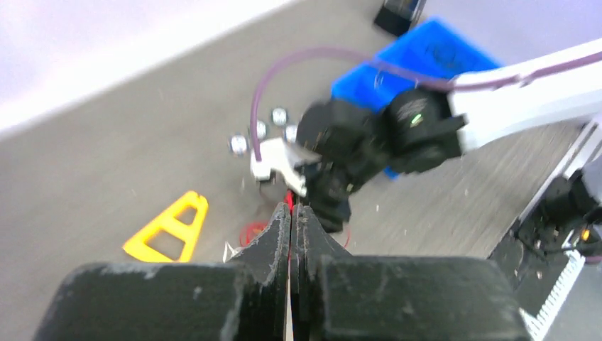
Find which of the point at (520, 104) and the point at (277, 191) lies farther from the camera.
I think the point at (277, 191).

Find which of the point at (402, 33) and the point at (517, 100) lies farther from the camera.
I think the point at (402, 33).

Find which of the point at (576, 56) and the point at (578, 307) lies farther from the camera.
I think the point at (578, 307).

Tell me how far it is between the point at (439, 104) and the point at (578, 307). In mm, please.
486 mm

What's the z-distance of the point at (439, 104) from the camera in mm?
Approximately 305 mm.

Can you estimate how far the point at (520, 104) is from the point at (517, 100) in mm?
Estimated: 4 mm.

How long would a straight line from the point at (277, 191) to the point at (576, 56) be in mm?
Best guess: 411 mm.

